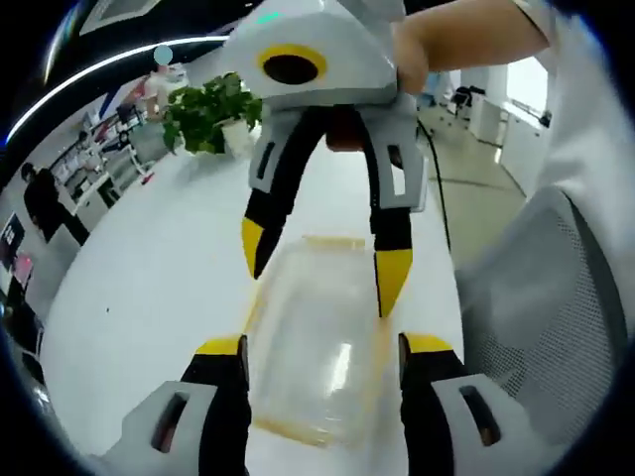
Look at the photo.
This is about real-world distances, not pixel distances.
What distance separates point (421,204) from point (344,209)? approx. 25.4 cm
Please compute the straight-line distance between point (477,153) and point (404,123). approx. 322.2 cm
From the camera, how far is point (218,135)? approx. 50.1 cm
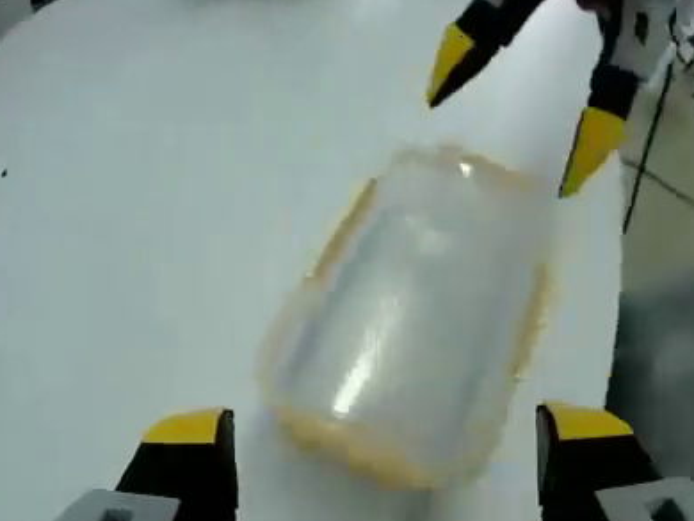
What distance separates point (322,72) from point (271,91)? approx. 6.5 cm
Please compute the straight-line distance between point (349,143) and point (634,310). approx. 29.5 cm
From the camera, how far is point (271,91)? approx. 35.2 cm
